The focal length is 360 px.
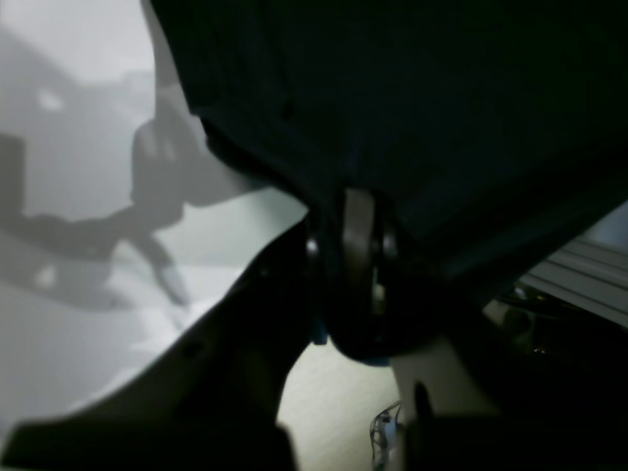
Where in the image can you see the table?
(48, 261)

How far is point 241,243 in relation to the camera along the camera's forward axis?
0.642ft

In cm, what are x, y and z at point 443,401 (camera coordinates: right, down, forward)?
(2.5, 3.2, 6.6)

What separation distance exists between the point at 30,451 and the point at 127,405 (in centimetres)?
1.4

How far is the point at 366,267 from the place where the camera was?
97 millimetres

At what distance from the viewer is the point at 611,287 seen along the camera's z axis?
346 mm

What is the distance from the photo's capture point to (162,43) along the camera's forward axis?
0.501 feet

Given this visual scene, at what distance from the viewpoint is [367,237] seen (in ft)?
0.322

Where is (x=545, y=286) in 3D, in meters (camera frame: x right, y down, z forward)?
(0.283, 0.062, 0.412)

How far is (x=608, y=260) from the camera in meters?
0.360

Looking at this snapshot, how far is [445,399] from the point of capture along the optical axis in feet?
0.216

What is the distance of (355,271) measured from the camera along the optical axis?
98 mm
